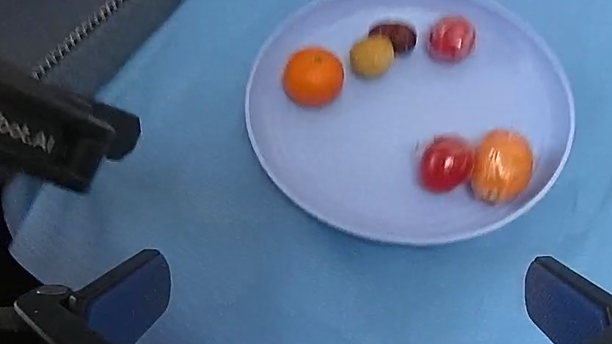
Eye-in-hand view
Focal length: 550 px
Sweeping upward from the bottom border of the picture, would the small yellow fruit seen at [371, 56] be reached after the dark red fruit seen at [448, 158]?
1) no 2) yes
2)
Which would more easily pass through a narrow gap, the dark red fruit seen at [448, 158] or the light blue plate seen at [346, 158]?
1) the dark red fruit 2) the light blue plate
1)
After a quarter turn to the right, which edge would the dark red fruit seen at [448, 158] be closer to, the bottom or top?
1) top 2) bottom
2)
Would a computed width ratio of the dark red fruit seen at [448, 158] over the light blue plate seen at [346, 158] below one be a mistake?
1) no 2) yes
1)
